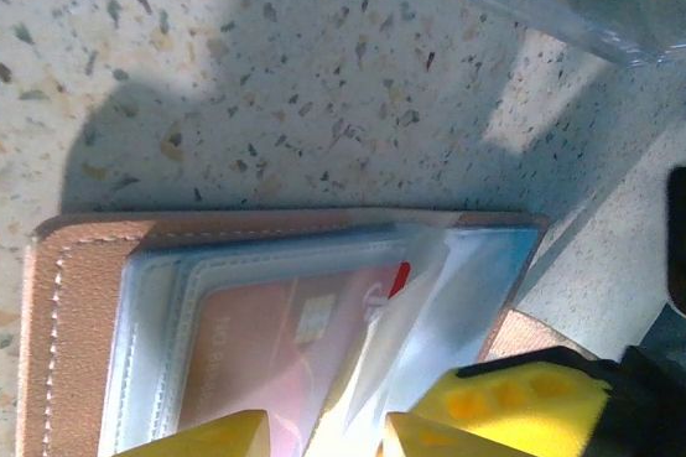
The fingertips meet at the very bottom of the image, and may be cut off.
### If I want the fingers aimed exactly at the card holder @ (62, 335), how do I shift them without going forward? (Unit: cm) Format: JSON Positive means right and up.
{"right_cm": -3.9, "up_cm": 3.1}

